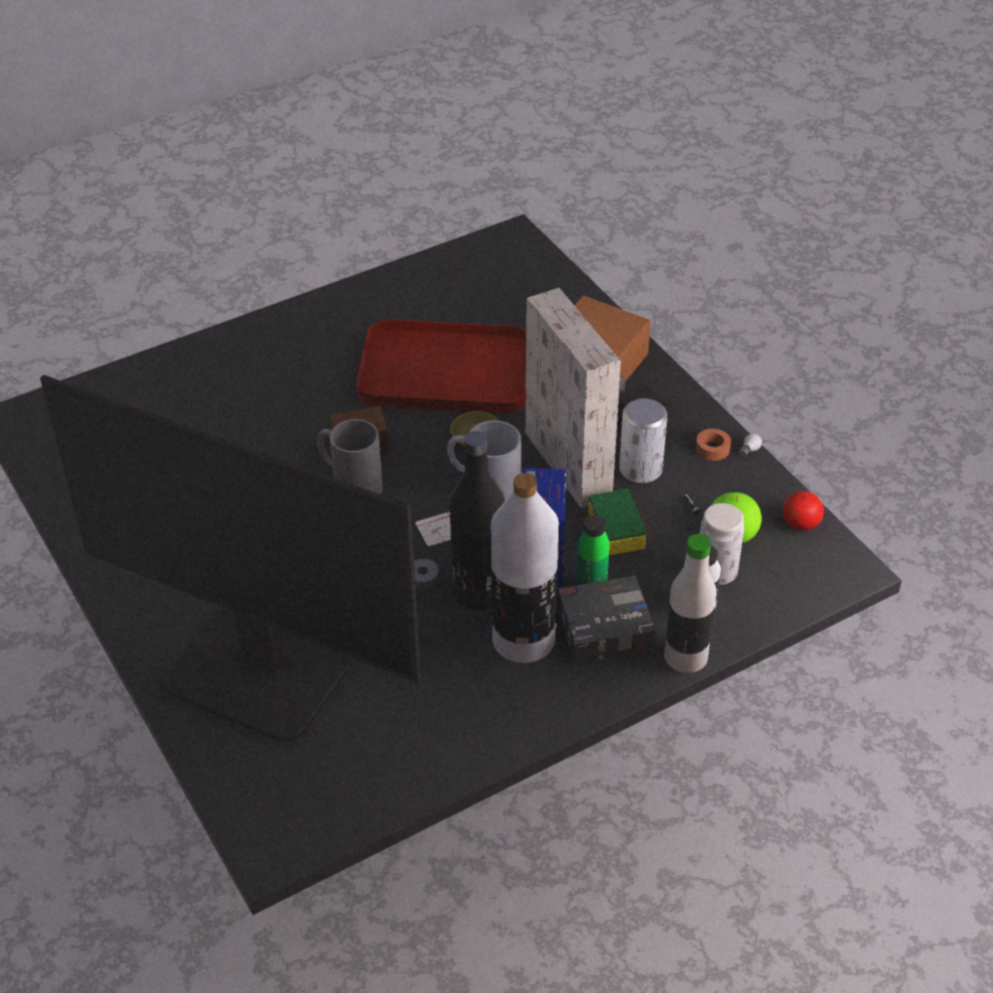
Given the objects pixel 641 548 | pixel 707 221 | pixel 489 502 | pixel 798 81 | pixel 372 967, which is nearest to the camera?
pixel 489 502

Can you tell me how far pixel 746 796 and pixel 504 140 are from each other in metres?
2.111

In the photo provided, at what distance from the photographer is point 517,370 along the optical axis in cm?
277.3

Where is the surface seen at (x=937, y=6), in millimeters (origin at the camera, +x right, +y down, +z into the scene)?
(1285, -1427, 4914)

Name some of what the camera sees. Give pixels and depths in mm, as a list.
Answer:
- can (642, 440): 2521 mm
- box (606, 620): 2340 mm

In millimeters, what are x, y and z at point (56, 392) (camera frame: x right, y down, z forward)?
(-547, -129, 2098)

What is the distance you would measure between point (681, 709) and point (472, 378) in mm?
783

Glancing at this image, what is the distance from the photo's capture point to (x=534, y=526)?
85.48 inches

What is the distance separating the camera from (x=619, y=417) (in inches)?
104.73

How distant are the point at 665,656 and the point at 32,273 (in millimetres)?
2304

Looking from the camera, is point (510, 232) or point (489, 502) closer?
point (489, 502)

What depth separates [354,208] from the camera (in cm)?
422.8

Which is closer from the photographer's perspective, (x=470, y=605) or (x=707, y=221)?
(x=470, y=605)

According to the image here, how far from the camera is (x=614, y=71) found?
183.95 inches

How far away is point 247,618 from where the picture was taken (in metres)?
2.258

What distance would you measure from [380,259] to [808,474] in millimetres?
1197

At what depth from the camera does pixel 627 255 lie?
4.084m

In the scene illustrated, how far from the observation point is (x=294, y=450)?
2647 mm
